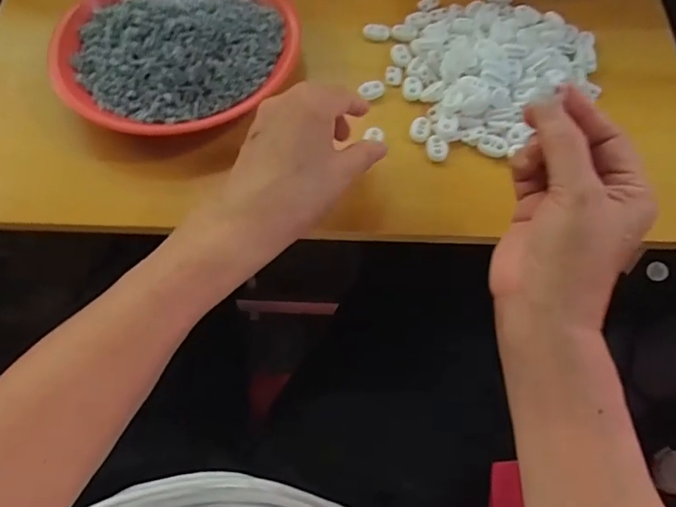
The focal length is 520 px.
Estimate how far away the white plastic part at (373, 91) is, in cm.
41.7
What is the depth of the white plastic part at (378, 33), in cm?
44.7
